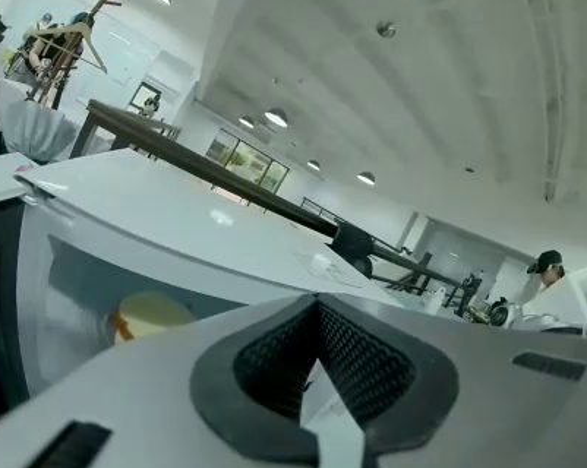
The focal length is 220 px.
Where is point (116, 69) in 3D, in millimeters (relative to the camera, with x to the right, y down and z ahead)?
(-3564, -2972, 2931)

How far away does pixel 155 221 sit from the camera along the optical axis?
0.595 ft

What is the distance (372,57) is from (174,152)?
10.264 ft

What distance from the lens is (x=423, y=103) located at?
2764mm

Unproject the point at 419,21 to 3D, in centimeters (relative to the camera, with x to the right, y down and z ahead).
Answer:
(139.0, -229.9, 150.7)

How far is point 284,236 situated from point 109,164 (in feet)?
0.981

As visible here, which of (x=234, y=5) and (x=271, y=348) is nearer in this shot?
(x=271, y=348)

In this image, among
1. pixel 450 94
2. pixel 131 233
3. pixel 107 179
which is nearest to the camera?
pixel 131 233

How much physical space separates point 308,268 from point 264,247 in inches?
2.51

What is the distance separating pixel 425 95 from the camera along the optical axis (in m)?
2.603

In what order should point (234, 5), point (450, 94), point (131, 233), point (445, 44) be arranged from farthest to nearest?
1. point (450, 94)
2. point (445, 44)
3. point (234, 5)
4. point (131, 233)

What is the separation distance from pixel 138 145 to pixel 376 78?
3.459 meters

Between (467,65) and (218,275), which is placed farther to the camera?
(467,65)

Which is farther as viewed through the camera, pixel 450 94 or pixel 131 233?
pixel 450 94

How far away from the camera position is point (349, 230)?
1154mm

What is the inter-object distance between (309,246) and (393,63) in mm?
3318

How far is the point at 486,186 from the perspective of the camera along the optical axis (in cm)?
374.5

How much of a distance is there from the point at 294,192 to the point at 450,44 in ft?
16.303

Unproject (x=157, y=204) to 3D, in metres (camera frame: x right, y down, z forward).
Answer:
(-0.144, -0.027, 0.215)

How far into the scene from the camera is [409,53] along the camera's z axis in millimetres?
2026

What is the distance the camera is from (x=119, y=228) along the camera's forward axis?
14.0 cm

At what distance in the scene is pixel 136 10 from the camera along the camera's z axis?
243.6cm

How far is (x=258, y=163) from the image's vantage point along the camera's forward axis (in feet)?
18.814
